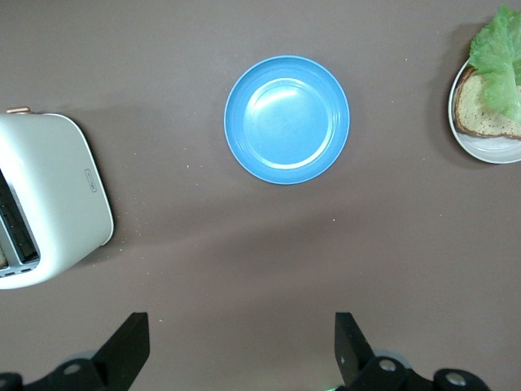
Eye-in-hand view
Working left-to-right across the frame, which of the toaster at (x=57, y=219) and the bread slice at (x=475, y=120) gets handled last, the toaster at (x=57, y=219) or the bread slice at (x=475, y=120)?
The bread slice
If the bread slice at (x=475, y=120) were knocked directly away from the toaster at (x=57, y=219), would it slide toward the right or left edge of the picture?
Right
